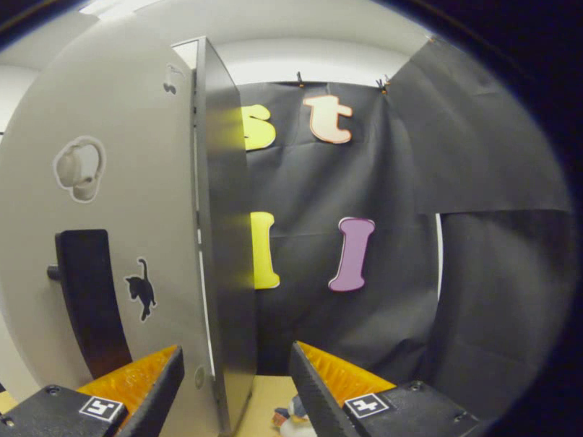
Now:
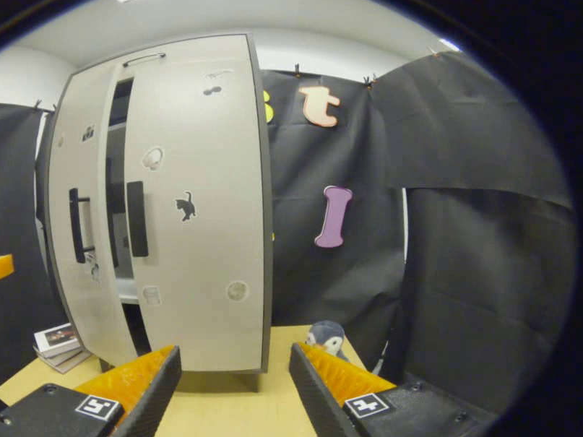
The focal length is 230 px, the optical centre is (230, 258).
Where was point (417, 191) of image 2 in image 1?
[453, 216]
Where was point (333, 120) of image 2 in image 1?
[346, 134]
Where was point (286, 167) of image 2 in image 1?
[293, 198]
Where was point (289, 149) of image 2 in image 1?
[296, 174]
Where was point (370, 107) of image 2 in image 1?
[388, 115]
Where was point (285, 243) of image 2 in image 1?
[293, 288]
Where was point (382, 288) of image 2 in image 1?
[408, 333]
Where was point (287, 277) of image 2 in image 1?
[295, 324]
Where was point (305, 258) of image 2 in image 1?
[317, 305]
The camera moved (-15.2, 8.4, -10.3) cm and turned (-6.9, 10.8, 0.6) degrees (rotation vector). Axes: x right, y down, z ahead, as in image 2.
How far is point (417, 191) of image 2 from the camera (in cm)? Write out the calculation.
Same point in image 1: (453, 216)
Lens distortion: too large to triangulate
Depth ≈ 65.8 cm
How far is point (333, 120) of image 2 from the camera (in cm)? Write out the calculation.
Same point in image 1: (346, 134)
Lens distortion: too large to triangulate
Depth ≈ 78.1 cm
